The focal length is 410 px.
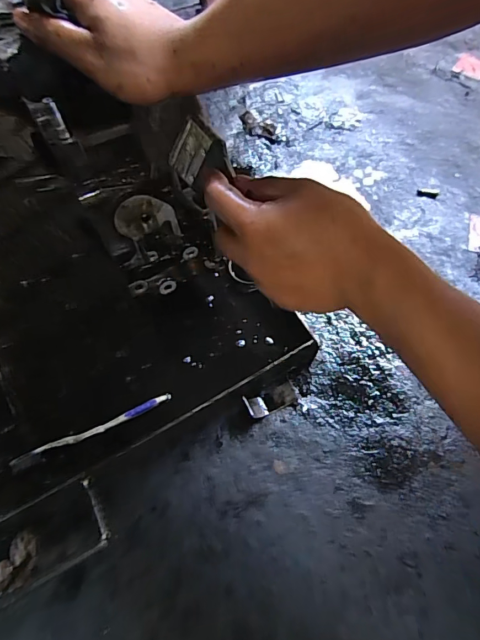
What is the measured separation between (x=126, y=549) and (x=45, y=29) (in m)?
0.46

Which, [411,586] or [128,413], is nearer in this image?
[411,586]

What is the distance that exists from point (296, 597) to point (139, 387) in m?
0.29

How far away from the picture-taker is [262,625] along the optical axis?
1.305 ft

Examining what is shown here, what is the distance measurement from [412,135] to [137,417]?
638 mm

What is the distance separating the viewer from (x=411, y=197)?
2.084 ft

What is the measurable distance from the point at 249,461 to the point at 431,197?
48.6 centimetres

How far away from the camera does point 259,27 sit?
0.844 ft

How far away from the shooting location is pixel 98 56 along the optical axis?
291 mm

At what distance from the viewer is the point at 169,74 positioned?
0.972 ft

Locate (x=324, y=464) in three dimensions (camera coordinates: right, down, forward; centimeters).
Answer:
(10.0, 16.7, 45.9)

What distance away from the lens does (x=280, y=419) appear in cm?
48.7

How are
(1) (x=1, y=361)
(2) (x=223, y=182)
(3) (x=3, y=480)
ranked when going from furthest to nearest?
(1) (x=1, y=361) → (3) (x=3, y=480) → (2) (x=223, y=182)

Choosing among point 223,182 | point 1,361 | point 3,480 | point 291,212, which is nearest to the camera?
point 291,212

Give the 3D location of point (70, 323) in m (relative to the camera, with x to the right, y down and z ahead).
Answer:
(-0.215, 0.007, 0.555)

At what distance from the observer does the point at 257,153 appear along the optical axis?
706 mm

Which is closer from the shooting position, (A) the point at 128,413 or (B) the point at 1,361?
(A) the point at 128,413

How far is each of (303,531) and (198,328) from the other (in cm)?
27.2

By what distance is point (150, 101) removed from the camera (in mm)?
312

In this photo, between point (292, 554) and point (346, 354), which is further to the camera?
point (346, 354)

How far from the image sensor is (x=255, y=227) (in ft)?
0.87

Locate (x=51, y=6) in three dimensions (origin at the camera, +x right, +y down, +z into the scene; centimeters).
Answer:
(-12.2, -20.5, 29.0)

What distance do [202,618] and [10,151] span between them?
73.0cm
